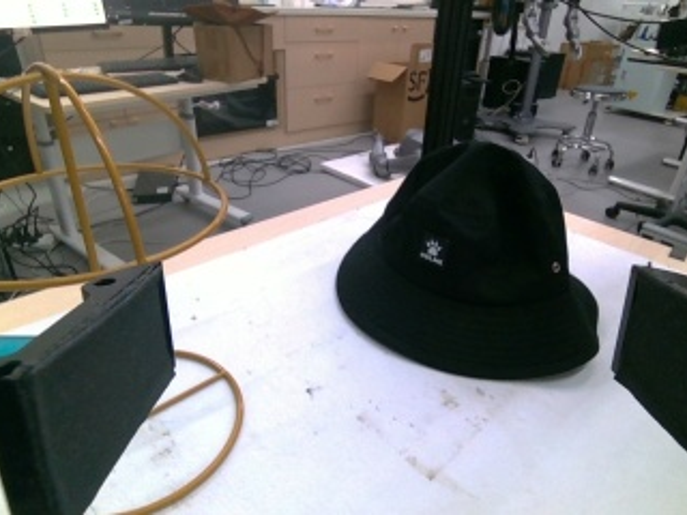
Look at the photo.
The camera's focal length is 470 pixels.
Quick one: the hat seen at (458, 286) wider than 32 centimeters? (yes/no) No.
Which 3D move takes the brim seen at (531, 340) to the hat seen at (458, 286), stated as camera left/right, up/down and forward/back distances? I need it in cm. left by 6.2, then up by 4.8, then forward by 1.9
